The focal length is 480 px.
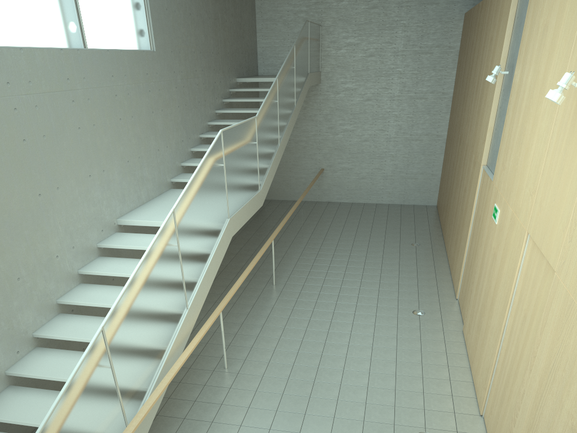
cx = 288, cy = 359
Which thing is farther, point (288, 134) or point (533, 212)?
point (288, 134)

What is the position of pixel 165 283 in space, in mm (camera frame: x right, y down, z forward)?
(-1144, -711, 4449)

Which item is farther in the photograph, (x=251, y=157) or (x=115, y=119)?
(x=251, y=157)

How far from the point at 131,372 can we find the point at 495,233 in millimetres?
4172

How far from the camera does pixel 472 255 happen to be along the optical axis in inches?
268

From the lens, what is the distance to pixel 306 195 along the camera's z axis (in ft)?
43.1

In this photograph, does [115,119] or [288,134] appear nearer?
[115,119]

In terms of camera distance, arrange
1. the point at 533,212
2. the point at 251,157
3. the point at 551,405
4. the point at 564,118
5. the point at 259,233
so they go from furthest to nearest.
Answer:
the point at 259,233 → the point at 251,157 → the point at 533,212 → the point at 564,118 → the point at 551,405

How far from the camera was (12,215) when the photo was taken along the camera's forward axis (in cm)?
456

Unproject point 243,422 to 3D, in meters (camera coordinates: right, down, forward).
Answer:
(-0.49, 0.67, 5.20)

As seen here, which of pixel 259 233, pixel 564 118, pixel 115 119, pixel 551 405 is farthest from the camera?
pixel 259 233

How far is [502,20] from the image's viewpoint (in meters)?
6.10

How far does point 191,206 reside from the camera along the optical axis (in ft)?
15.9

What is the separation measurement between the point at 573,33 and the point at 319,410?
3876 millimetres

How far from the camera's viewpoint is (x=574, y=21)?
3.45 meters

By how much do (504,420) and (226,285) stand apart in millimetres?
5352

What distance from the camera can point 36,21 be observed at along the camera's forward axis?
4683 mm

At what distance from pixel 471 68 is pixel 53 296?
8098mm

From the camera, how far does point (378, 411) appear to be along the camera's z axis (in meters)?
5.31

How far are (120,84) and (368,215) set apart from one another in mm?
7129

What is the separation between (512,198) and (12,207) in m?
4.85

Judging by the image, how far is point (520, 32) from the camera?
540 cm

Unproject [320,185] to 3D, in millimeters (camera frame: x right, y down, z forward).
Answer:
(860, -4702, 12934)
